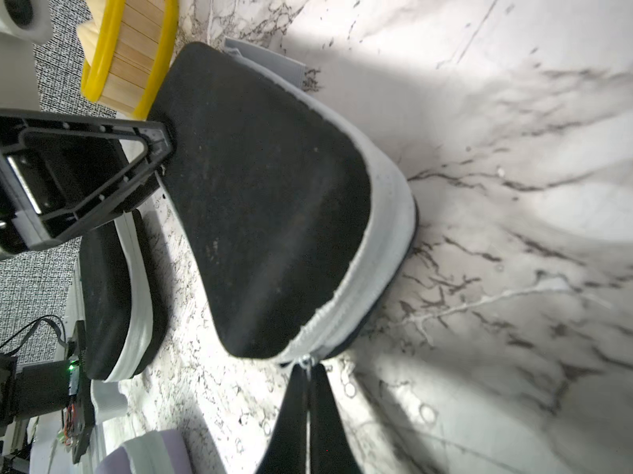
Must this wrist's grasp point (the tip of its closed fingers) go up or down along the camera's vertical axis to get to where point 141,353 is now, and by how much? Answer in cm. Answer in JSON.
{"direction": "down", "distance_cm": 3.8}

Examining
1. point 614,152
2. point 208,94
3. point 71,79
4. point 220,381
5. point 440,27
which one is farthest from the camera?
point 71,79

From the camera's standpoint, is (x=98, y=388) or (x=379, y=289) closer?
(x=379, y=289)

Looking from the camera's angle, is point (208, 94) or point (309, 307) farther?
point (208, 94)

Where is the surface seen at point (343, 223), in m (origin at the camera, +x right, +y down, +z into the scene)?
(0.007, -0.003, 0.072)

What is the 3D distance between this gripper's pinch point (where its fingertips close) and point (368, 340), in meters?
0.025

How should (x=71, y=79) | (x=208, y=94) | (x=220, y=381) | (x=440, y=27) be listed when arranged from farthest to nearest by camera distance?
(x=71, y=79)
(x=220, y=381)
(x=208, y=94)
(x=440, y=27)

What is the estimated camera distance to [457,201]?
0.282ft

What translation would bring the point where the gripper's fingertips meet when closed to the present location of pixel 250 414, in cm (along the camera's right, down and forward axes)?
(-3.3, 3.9, 4.4)

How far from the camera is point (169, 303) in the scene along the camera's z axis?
8.81 inches

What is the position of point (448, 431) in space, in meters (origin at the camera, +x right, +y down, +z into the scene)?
(0.039, 0.054, 0.082)

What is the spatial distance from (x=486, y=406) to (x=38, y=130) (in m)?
0.212

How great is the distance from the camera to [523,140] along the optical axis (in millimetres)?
77

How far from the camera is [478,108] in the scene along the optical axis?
85 mm

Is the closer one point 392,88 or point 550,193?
point 550,193

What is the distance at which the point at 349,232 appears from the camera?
0.238 feet

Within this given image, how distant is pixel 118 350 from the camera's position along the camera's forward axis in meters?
0.203

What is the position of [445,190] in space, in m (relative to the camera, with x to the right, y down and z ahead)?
(0.042, -0.014, 0.089)

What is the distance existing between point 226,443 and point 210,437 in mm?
18

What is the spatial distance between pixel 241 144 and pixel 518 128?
91mm

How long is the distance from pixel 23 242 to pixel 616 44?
23.8 centimetres

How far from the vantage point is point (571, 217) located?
69mm

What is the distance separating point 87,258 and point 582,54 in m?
0.371

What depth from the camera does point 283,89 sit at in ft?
0.318

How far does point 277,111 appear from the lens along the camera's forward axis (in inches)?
3.62

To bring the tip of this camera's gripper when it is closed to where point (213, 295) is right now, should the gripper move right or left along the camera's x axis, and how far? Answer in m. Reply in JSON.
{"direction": "left", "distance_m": 0.037}

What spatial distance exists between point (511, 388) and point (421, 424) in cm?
2.9
